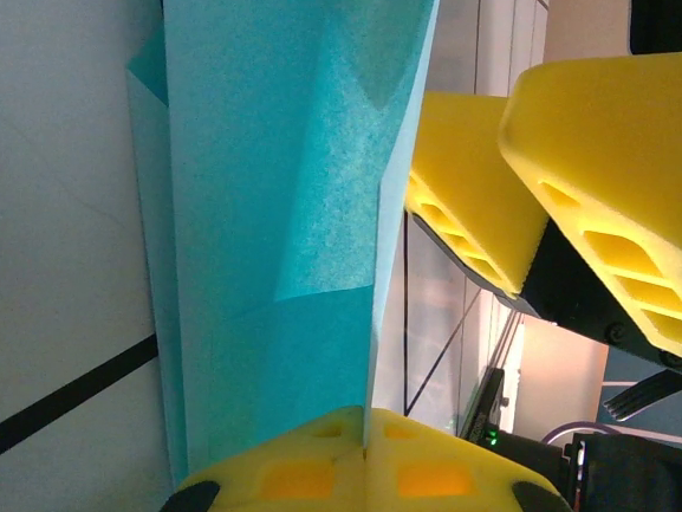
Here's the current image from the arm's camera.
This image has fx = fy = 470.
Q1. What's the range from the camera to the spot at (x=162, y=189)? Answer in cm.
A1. Around 7.4 centimeters.

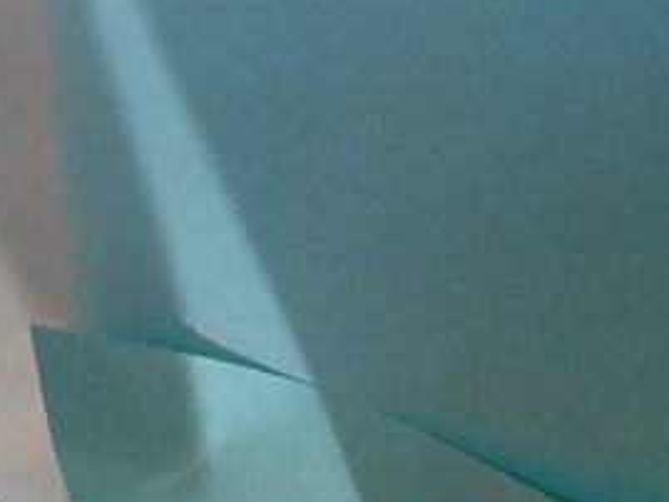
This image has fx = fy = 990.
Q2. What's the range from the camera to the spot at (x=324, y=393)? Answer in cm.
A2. Around 10.1 centimeters.

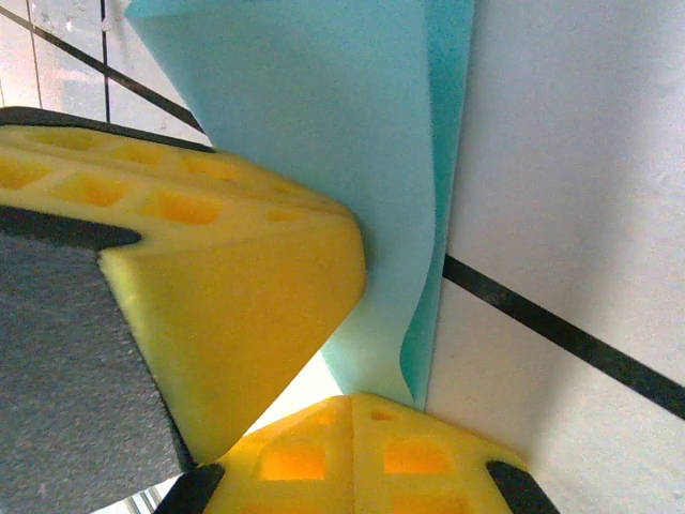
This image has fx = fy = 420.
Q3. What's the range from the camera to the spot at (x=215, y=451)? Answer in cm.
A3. Around 6.0 centimeters.

